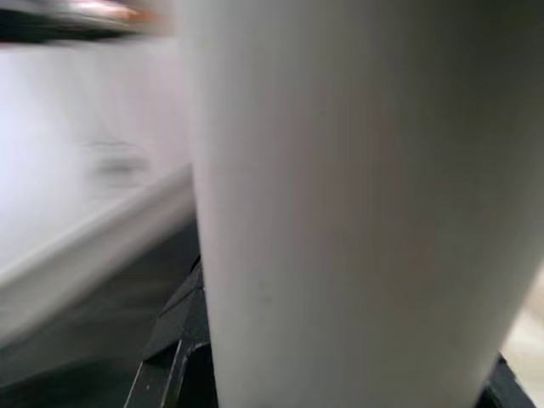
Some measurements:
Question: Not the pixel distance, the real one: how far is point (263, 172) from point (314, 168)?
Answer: 0.3 in

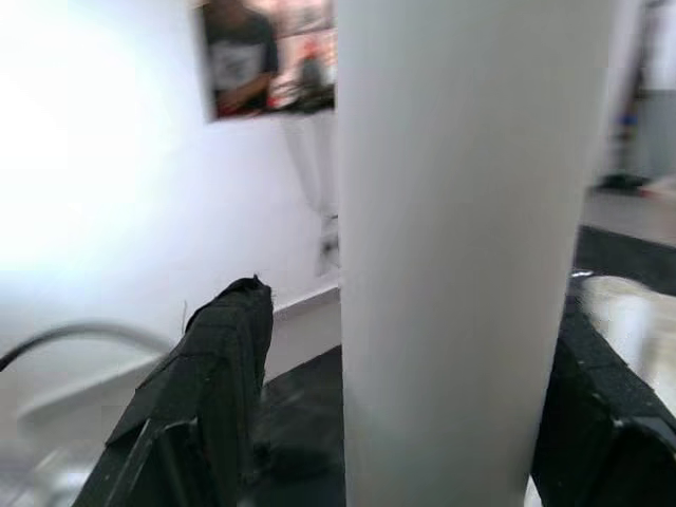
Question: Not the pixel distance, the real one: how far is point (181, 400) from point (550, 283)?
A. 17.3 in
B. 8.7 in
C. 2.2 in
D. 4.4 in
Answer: C

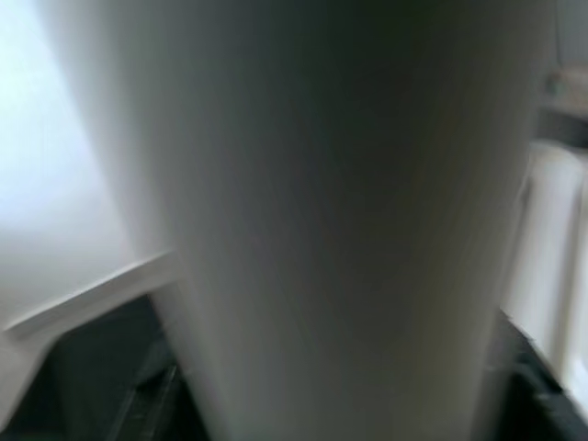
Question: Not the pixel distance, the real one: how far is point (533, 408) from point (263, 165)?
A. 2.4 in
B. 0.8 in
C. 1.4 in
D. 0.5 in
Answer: A

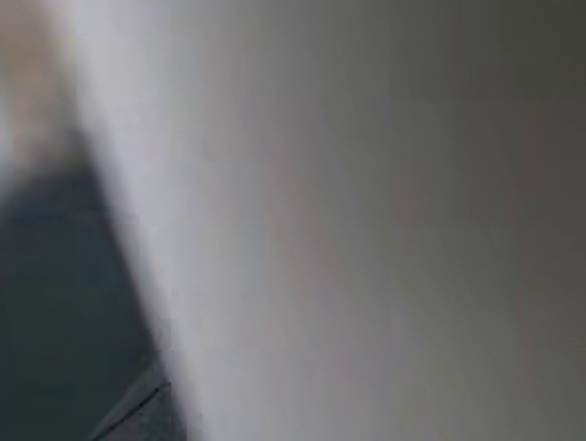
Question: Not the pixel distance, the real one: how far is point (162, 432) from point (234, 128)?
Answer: 1.2 in

